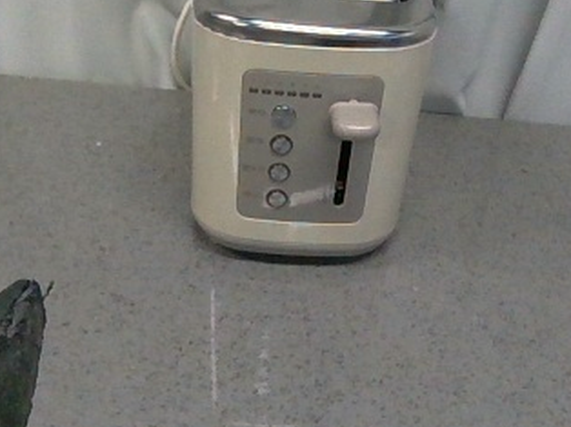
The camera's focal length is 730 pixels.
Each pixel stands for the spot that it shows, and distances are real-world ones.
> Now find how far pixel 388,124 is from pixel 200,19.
13.1 centimeters
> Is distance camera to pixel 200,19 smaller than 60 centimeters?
Yes
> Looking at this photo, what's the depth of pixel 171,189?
58.8 centimeters
